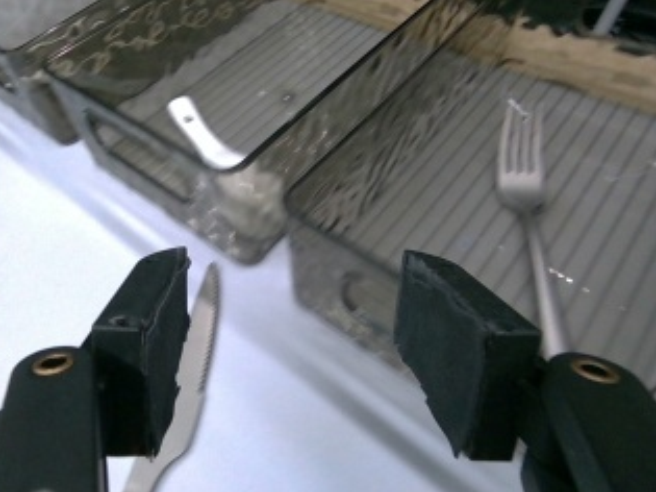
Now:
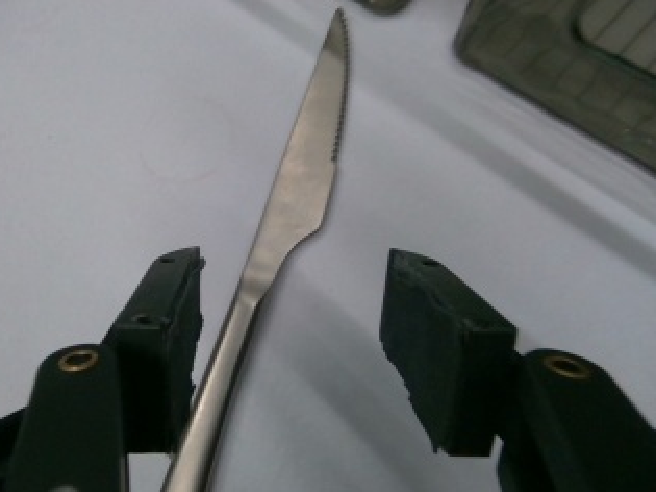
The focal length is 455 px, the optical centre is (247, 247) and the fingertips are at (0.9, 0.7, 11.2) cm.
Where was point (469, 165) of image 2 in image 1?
[303, 390]
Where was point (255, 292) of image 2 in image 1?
out of view
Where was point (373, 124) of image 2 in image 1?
[236, 355]
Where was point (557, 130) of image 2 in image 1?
[366, 359]
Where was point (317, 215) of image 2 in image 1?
[185, 439]
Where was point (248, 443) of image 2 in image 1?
out of view
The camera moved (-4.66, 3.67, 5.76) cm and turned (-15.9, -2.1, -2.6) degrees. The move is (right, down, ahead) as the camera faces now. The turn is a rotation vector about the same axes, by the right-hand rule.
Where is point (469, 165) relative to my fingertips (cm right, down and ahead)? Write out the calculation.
Same point in image 1: (303, 390)
Lens distortion: small
Without the rotation = (303, 390) rotated by (15.9, 2.1, 2.6) degrees = (314, 262)
Shift in x = 314 - 469 = -155 px
Pixels from centre = 314 - 247 = 67 px
Depth = (focal length * move right - pixels from centre * move ahead) / shift = (455 * (-4.66) - 67 * 5.76) / (-155) = (-2120.3 - 385.92) / (-155) = -2506.22 / (-155) = 16.2 cm
Right of the camera = (x - centre x) * depth / focal length = (469 - 247) * 16.2 / 455 = 7.9 cm
Down from the camera = (y - centre y) * depth / focal length = (165 - 247) * 16.2 / 455 = -2.9 cm
From the fingertips = (right, down, depth) - fingertips = (7.9, -2.9, 16.2) - (0.9, 0.7, 11.2) = (7.0, -3.6, 5.0) cm
Between the fingers? no
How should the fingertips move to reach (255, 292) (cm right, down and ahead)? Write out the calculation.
Same point in image 1: out of view, so can't triangulate
Estimated depth ~ 15.4 cm
Right of the camera = (x - centre x) * depth / focal length = (255 - 247) * 15.4 / 455 = 0.3 cm
Down from the camera = (y - centre y) * depth / focal length = (292 - 247) * 15.4 / 455 = 1.5 cm
From the fingertips = (right, down, depth) - fingertips = (0.3, 1.5, 15.4) - (0.9, 0.7, 11.2) = (-0.6, 0.8, 4.2) cm
Between the fingers? no
